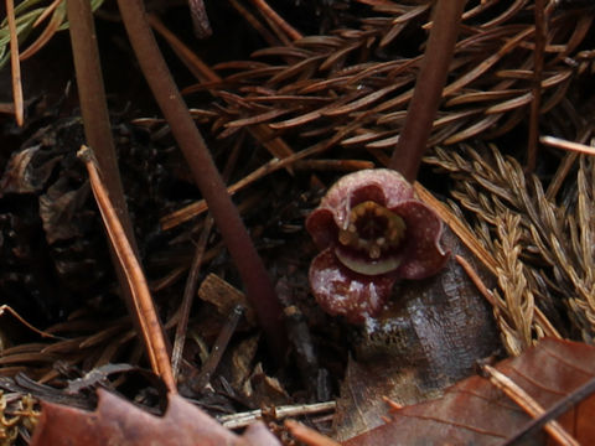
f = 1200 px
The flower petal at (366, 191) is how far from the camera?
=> ~160 millimetres.
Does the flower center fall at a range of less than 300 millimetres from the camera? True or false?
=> True.
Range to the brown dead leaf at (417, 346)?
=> ~162 millimetres.
